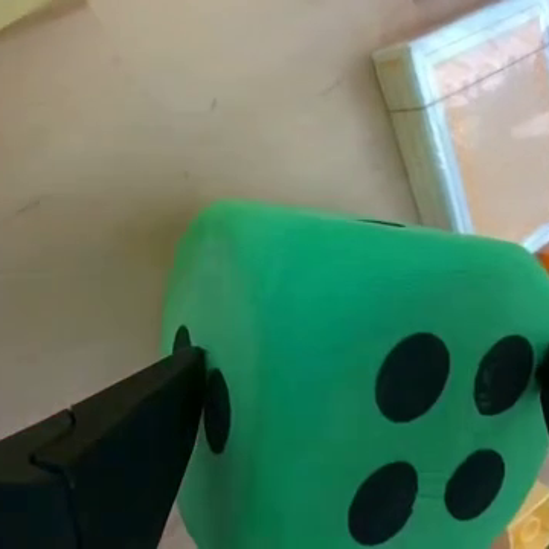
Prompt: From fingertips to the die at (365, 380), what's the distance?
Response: 27 millimetres.

